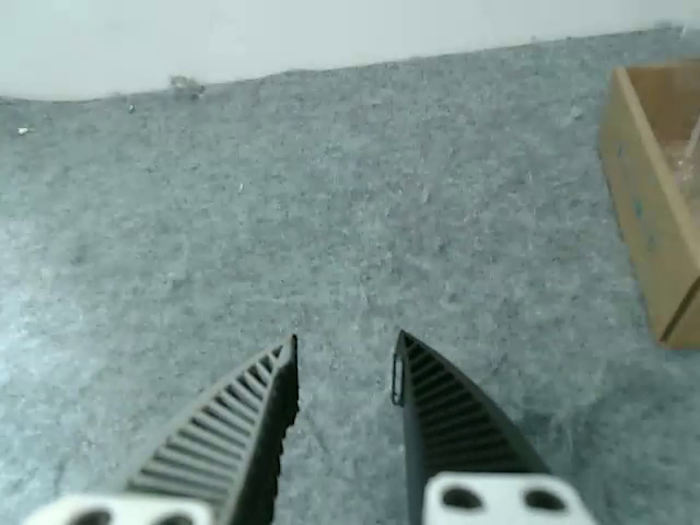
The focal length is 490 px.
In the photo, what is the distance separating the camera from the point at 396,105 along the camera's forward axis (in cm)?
33.5

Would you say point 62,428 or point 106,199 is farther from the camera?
point 106,199

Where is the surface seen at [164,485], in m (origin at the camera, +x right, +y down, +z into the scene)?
(-0.029, 0.035, 0.080)

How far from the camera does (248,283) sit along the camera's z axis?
0.254 meters

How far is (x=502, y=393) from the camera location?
0.198 m

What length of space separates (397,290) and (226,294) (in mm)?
87

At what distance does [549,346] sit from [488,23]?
286mm

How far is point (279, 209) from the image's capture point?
28.5 centimetres

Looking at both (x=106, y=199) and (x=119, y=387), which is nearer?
(x=119, y=387)

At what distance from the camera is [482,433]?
0.300ft

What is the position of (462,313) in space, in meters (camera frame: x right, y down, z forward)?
(0.052, 0.021, 0.222)

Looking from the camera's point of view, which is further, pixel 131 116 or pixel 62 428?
pixel 131 116

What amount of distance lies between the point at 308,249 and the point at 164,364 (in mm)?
90

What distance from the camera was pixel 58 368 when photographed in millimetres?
242

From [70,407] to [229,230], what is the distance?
0.117m

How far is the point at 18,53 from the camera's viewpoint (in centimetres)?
45.6

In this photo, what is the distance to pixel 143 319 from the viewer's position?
25.1 cm

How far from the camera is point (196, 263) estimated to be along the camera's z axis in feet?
0.886

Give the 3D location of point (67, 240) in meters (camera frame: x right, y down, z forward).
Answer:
(-0.170, -0.016, 0.300)

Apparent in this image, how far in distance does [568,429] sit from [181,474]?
0.154 metres

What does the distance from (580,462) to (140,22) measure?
45.4 centimetres
